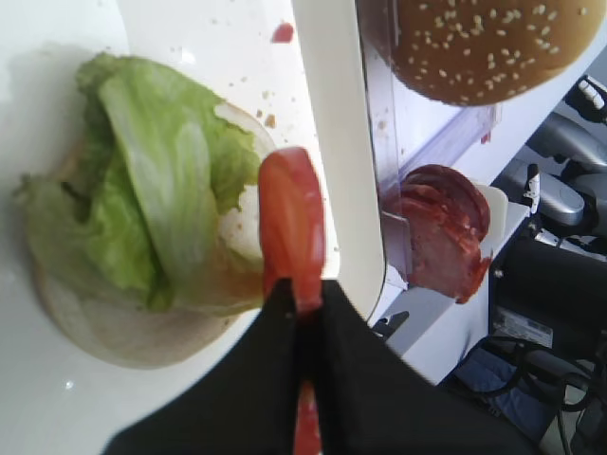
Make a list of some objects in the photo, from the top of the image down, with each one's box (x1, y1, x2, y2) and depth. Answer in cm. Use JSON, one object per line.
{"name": "sesame burger bun", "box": [359, 0, 607, 105], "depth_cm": 16.8}
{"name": "clear plastic container", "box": [359, 0, 499, 279], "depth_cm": 27.8}
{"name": "green lettuce leaf", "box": [21, 54, 262, 315], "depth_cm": 11.0}
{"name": "sesame burger bun", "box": [34, 103, 275, 369], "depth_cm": 14.7}
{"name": "sliced red meat", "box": [405, 165, 490, 241], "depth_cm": 24.8}
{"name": "sliced red meat", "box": [401, 197, 490, 303], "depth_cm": 23.7}

